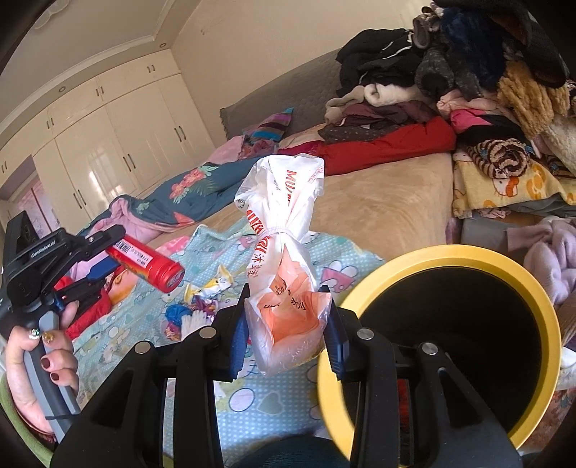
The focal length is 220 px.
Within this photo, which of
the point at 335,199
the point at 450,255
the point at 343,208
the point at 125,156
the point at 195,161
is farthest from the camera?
the point at 195,161

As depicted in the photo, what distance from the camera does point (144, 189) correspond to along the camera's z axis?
2352 millimetres

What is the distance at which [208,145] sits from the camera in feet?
9.388

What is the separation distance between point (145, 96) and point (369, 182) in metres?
3.127

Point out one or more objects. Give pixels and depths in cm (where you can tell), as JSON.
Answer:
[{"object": "yellow-rimmed black bin", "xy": [539, 306]}, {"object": "pink garment", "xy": [550, 256]}, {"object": "tube", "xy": [146, 262], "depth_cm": 16.3}]

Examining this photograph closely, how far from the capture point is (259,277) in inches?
4.31

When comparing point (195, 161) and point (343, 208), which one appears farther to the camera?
point (195, 161)

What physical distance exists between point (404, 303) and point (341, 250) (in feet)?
0.431

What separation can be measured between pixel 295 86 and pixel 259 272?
1.699 metres

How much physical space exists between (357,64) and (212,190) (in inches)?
35.57

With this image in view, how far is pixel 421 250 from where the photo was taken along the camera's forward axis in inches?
9.47

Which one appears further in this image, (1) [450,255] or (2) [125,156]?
(2) [125,156]

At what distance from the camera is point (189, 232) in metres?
0.870

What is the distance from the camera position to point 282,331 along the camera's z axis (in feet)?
0.322

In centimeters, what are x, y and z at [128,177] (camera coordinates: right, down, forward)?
(-197.8, -74.2, 217.1)

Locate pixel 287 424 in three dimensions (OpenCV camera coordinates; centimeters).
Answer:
(0.1, 21.4, 18.3)

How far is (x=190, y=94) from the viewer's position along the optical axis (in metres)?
2.498

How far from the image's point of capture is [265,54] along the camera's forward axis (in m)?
1.498
